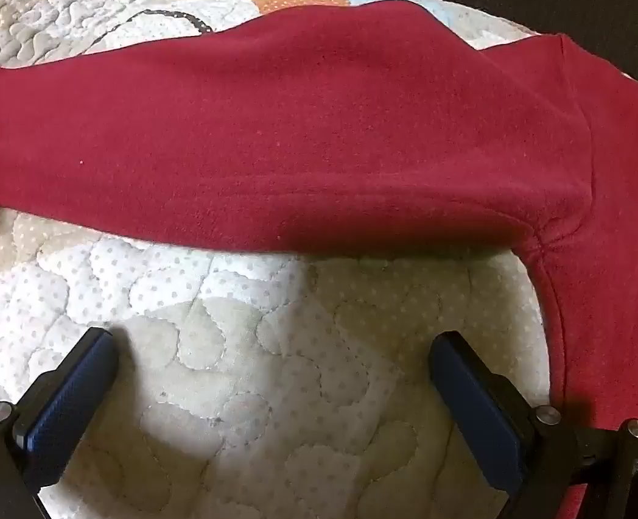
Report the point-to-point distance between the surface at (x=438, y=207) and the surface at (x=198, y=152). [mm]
~86 mm.
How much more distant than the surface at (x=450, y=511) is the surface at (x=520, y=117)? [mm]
~48 mm.
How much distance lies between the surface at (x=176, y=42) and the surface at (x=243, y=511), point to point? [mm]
~201 mm.
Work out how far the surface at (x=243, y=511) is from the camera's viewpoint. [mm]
~83 mm.
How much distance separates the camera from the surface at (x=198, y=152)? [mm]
~128 mm.
